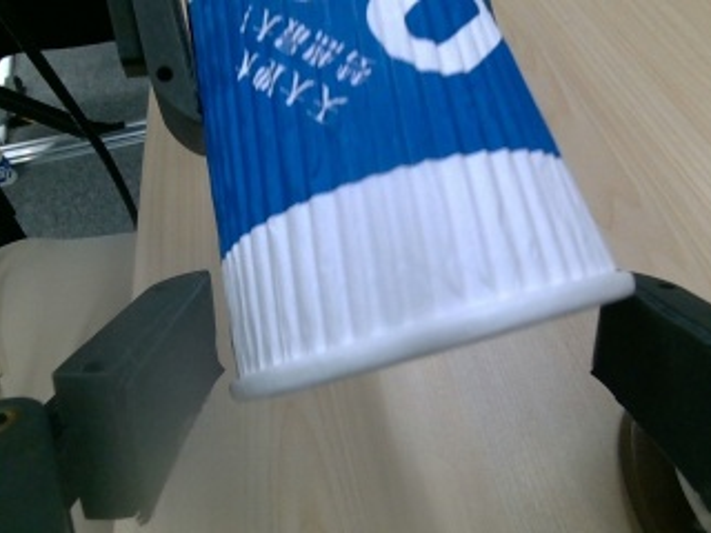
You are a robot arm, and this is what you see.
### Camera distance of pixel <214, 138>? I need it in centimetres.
7.3 centimeters

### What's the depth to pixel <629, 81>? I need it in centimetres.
30.4 centimeters

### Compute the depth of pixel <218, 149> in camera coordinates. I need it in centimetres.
7.2 centimeters

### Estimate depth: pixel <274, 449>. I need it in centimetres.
18.9 centimeters

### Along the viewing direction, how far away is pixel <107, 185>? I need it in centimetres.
121.8 centimeters

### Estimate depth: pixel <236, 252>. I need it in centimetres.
6.6 centimeters

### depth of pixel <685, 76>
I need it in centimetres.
30.2 centimeters

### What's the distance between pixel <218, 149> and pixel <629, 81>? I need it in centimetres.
31.9 centimeters

